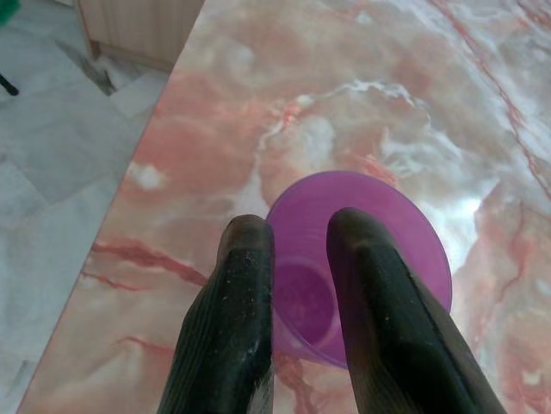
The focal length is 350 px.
Depth reading at the point at x=319, y=31?
A) 117.4 cm B) 17.1 cm C) 32.4 cm D) 61.7 cm
C
What's the z-distance of the point at x=11, y=250 from the camera?
A) 83.1 cm B) 41.8 cm
A
Can you tell me which is farther away, the point at x=439, y=312 or the point at x=231, y=198?
A) the point at x=231, y=198 B) the point at x=439, y=312
A
Length of the straight line joining the point at x=231, y=36 and the point at x=231, y=198?
A) 15.4 cm B) 10.2 cm
A
